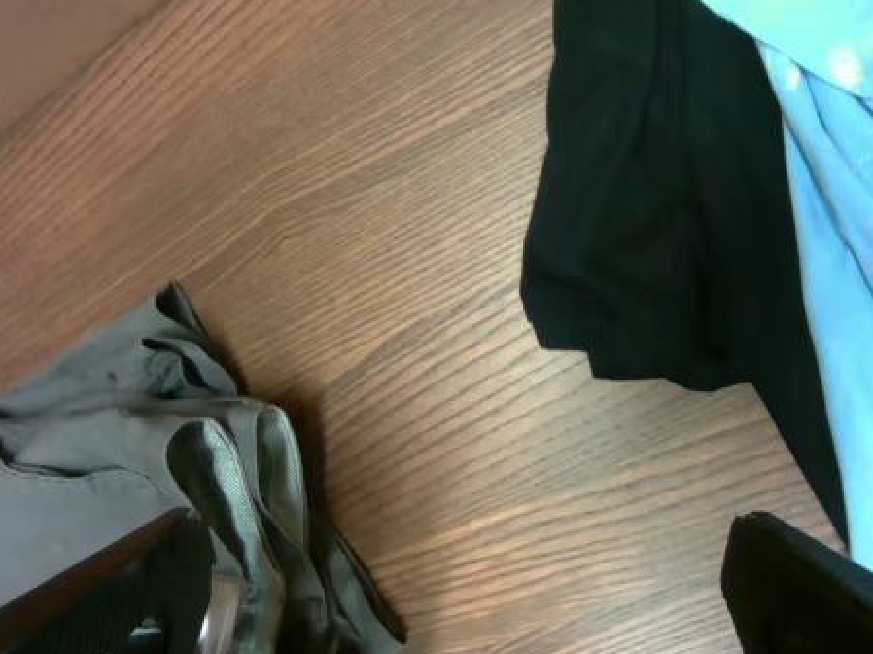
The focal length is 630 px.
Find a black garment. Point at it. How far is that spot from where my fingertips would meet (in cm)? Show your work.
Where the fingertips would meet: at (465, 544), depth ≈ 9.5 cm
Black garment: at (660, 287), depth ≈ 31.2 cm
Forward = object depth - fingertip depth = 31.2 - 9.5 = 21.7 cm
Right of the fingertips ≈ 9.6 cm
Down from the fingertips ≈ -4.7 cm
Straight-line distance = √(forward² + right² + down²) = √(21.7² + 9.6² + (-4.7)²) = 24.2 cm
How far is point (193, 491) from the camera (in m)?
0.346
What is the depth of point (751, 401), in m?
0.323
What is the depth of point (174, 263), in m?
0.414
